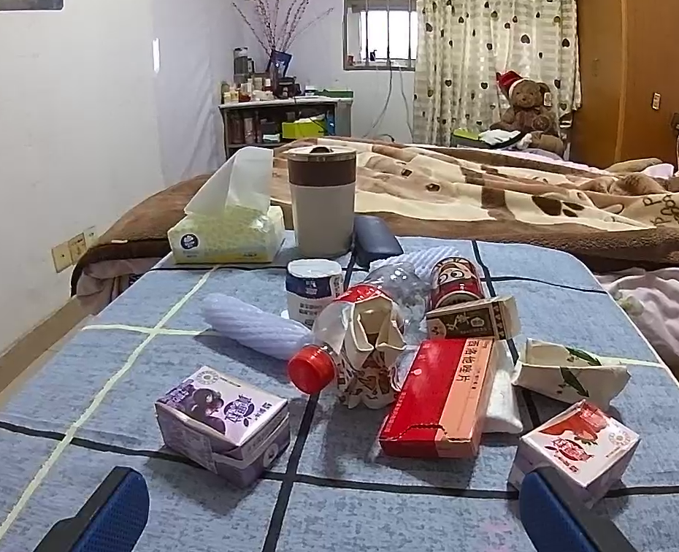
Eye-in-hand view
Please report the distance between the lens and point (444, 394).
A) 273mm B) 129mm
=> A)
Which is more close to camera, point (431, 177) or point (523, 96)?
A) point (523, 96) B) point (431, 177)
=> B)
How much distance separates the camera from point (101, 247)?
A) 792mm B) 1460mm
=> A)
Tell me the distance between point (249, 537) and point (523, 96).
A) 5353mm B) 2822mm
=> B)
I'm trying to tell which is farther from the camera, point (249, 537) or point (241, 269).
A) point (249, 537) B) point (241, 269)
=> B)
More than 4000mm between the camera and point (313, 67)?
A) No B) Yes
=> A)
